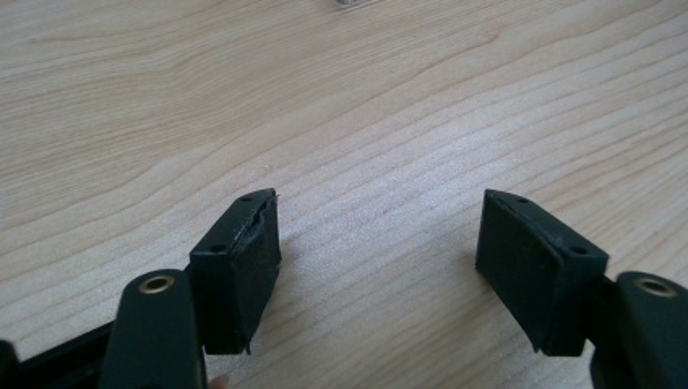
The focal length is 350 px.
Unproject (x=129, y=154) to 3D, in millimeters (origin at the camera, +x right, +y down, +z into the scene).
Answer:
(-77, -14, 126)

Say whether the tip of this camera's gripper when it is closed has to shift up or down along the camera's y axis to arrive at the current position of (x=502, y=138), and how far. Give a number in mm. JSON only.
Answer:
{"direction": "up", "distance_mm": 27}

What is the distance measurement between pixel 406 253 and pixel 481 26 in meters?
0.120

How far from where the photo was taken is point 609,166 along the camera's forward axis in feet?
0.406

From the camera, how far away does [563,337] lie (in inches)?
2.53

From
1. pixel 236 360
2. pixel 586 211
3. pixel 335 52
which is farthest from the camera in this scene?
pixel 335 52

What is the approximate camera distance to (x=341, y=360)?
0.092 m

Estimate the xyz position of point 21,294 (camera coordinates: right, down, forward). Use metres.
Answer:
(-0.092, 0.029, 0.101)

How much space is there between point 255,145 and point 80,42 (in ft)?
0.344

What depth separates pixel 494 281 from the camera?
0.301ft

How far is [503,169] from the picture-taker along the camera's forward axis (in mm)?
123

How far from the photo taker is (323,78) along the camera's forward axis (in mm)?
146

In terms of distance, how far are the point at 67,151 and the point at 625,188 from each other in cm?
19.8

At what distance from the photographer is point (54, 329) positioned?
0.314 ft

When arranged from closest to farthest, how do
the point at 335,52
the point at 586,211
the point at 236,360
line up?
the point at 236,360, the point at 586,211, the point at 335,52

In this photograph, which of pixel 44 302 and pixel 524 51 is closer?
pixel 44 302

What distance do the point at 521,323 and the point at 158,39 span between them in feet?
0.582

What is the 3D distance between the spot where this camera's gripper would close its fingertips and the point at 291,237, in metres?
0.028

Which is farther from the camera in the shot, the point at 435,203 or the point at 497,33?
the point at 497,33

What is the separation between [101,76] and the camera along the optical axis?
14.6cm

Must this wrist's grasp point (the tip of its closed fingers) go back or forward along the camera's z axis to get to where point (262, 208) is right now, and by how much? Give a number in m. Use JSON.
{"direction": "back", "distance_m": 0.031}

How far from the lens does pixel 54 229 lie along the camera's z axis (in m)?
0.111

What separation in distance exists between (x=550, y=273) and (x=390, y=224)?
5.5cm

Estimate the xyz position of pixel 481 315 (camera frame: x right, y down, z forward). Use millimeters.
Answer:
(39, 34, 98)

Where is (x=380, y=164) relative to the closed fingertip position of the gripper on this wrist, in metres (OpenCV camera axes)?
(0.003, -0.017, 0.011)

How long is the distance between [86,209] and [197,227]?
3.8cm
